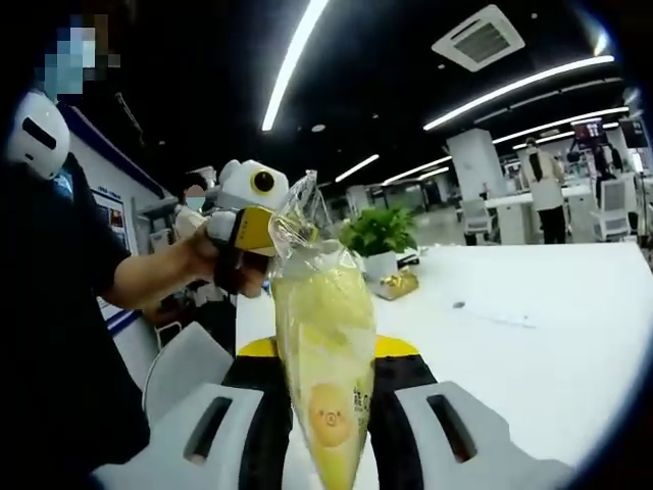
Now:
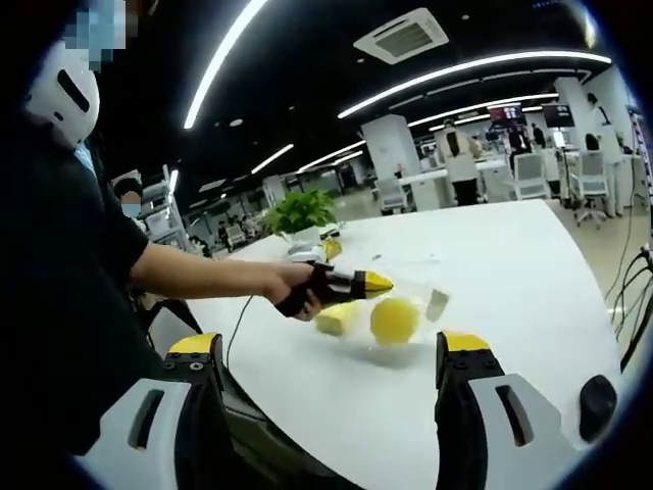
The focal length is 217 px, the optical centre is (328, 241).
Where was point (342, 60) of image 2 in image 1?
[421, 66]
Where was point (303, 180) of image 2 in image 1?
[388, 192]
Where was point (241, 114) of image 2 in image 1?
[322, 120]
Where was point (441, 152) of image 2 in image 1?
[525, 175]
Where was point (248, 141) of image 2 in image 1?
[332, 148]
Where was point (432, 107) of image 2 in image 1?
[515, 123]
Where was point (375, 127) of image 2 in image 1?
[461, 141]
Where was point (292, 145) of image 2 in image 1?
[377, 156]
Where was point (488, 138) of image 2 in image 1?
[569, 159]
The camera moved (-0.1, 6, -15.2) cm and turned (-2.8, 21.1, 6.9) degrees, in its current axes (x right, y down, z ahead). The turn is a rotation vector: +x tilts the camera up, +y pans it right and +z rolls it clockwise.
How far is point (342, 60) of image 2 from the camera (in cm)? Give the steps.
Same point in image 1: (421, 66)
Lens distortion: too large to triangulate
Depth ≈ 236.6 cm
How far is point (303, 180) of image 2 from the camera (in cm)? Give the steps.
Same point in image 1: (388, 192)
Lens distortion: small
Corrected for the turn = (388, 192) rotated by (2.8, -21.1, -6.9) degrees = (300, 180)
Shift in x = 300 - 303 = -3 px, too small to triangulate
Depth ≈ 546.3 cm
